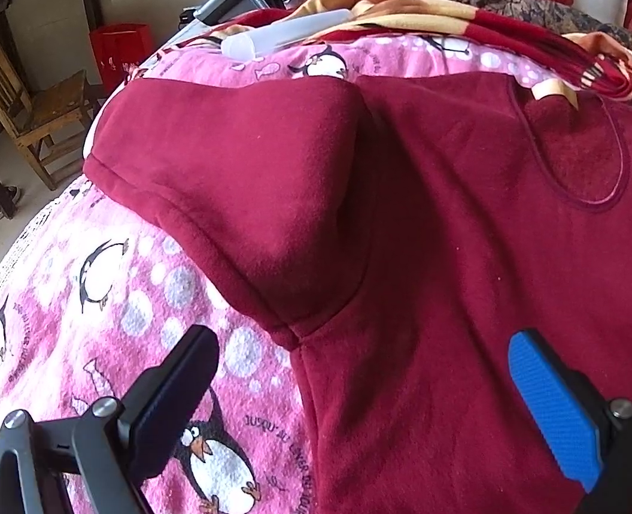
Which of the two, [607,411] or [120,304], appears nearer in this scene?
[607,411]

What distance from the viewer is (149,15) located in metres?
1.11

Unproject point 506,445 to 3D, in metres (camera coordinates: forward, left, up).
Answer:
(0.144, -0.089, -0.095)

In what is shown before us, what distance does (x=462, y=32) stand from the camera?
10.09 inches

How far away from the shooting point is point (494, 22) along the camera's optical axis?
0.26 metres

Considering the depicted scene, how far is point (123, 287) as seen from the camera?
18.2 cm

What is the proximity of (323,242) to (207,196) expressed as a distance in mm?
72

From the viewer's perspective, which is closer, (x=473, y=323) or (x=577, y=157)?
(x=473, y=323)

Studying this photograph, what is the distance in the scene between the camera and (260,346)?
0.582 feet

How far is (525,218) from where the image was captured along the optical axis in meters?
0.20

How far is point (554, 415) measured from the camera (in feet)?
0.24

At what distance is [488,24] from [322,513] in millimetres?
382

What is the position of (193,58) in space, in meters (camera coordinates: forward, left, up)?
(0.287, 0.118, 0.176)

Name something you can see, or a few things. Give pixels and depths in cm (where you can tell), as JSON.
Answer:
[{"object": "dark red fleece sweater", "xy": [498, 224], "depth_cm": 19.9}, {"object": "pink penguin blanket", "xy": [97, 296], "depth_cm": 18.3}, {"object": "wooden chair", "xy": [32, 116]}, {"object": "white tube", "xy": [289, 35], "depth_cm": 29.6}]

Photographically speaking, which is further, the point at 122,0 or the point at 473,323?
the point at 122,0

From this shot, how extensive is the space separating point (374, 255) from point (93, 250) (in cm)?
17.9

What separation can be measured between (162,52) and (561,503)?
1.850ft

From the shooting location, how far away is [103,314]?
0.17 meters
